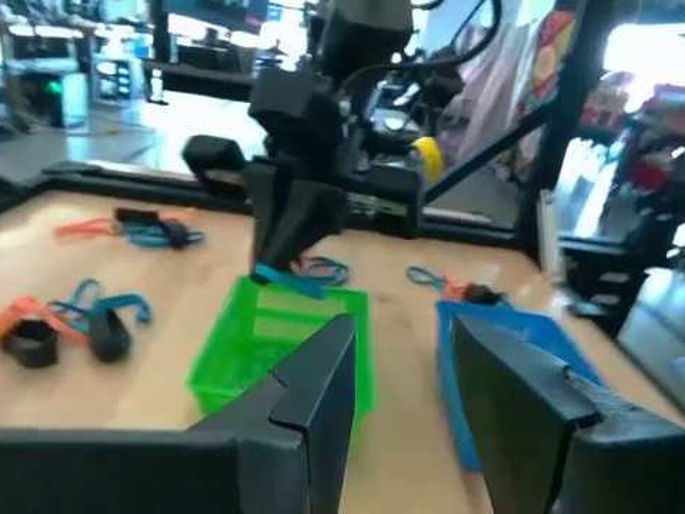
Question: distance camera pixel (237, 183)
Answer: 0.371 m or so.

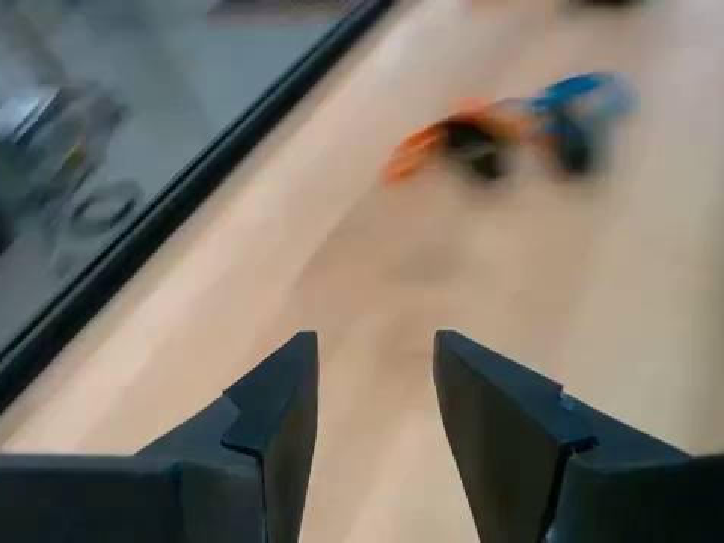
Question: distance camera pixel (193, 211)
Answer: 0.343 m or so.

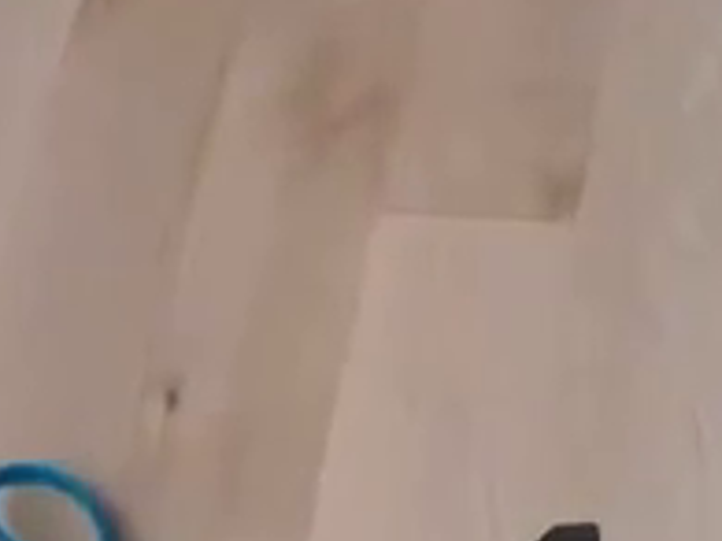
Question: distance camera pixel (131, 379)
Answer: 0.293 m or so.

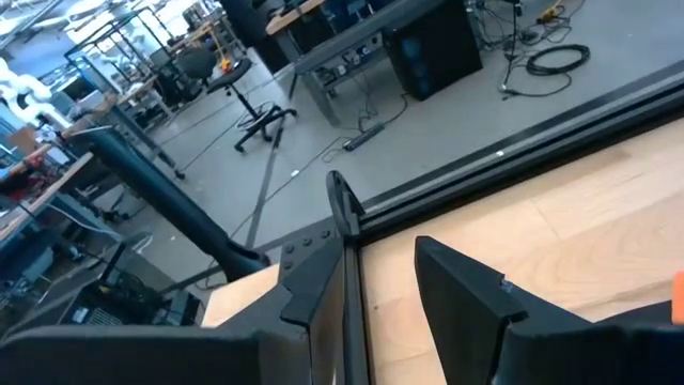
Question: distance camera pixel (189, 126)
Answer: 4.288 m or so.

